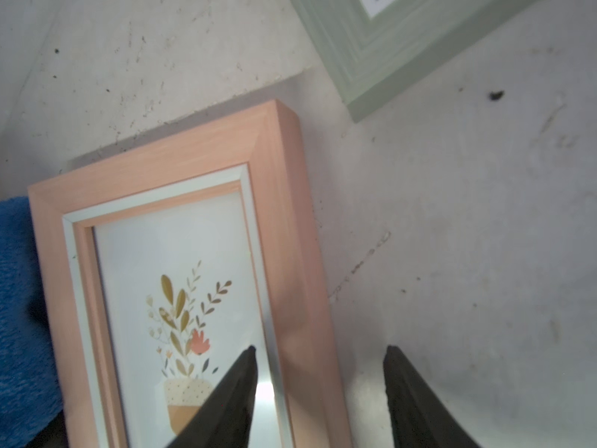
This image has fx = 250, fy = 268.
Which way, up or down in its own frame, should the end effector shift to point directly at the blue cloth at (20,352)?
Down
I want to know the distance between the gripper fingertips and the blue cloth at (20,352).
Approximately 15.1 cm
